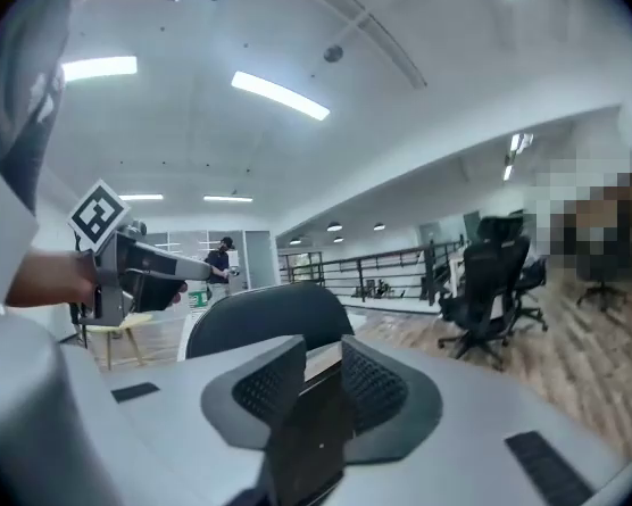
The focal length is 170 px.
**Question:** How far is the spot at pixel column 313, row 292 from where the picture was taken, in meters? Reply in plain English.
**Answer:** Looking through the camera, the spot at pixel column 313, row 292 is about 0.481 m away.

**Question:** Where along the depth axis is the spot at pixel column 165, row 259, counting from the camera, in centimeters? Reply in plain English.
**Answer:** From where the picture was taken, the spot at pixel column 165, row 259 is about 16.3 cm away.

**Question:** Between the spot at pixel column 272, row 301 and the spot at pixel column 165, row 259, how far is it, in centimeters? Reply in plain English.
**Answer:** The spot at pixel column 165, row 259 and the spot at pixel column 272, row 301 are 29.8 cm apart.

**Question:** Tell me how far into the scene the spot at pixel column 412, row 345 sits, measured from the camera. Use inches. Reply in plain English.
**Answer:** From the viewpoint of this photo, the spot at pixel column 412, row 345 is 62.1 in away.

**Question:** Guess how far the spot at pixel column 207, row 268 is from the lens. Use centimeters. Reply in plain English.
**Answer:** The estimated depth of the spot at pixel column 207, row 268 from the camera is 20.7 cm.

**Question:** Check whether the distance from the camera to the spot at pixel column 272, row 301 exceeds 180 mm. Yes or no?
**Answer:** yes

